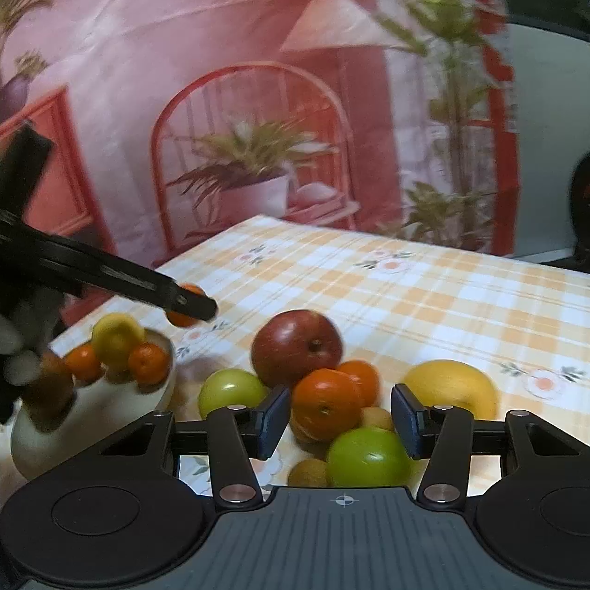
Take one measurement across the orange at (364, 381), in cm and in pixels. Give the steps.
Actual size ≈ 3.1 cm
Endpoints: (350, 360), (376, 399)
Apparent size = √((376 − 350)² + (399 − 360)²) = 47 px
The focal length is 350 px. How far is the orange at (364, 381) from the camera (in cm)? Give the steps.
Depth = focal length × actual size ÷ apparent size = 350 × 3.1 ÷ 47 = 23.1 cm
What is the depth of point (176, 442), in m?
0.083
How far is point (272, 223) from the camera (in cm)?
59.3
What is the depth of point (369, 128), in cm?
67.1
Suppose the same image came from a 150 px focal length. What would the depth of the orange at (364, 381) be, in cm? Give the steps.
Depth = focal length × actual size ÷ apparent size = 150 × 3.1 ÷ 47 = 9.9 cm
